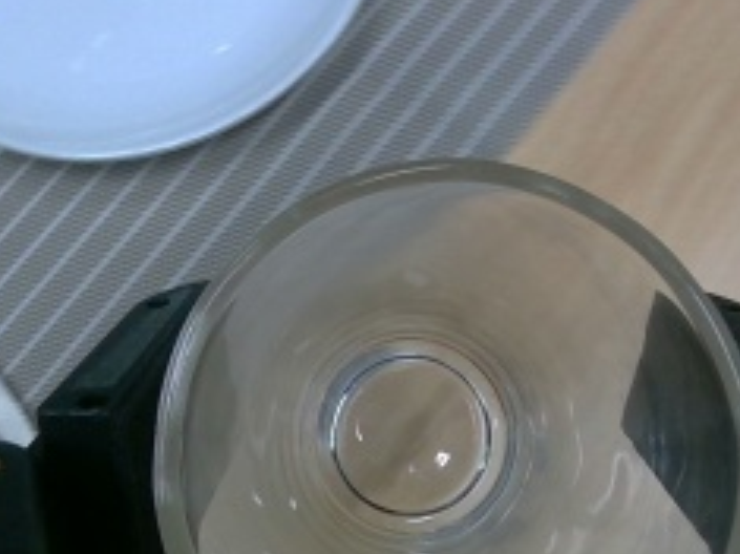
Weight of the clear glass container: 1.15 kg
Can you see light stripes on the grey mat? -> yes
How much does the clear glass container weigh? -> 1.15 kg
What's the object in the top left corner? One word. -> plate
Work out how far the white plate at pixel 114,26 is from the camera's viewpoint. Spell it out. -> Ten inches.
I want to know how far the spot at 710,155 is from the camera. Spell it out. -> Ten inches.
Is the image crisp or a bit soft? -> a bit soft
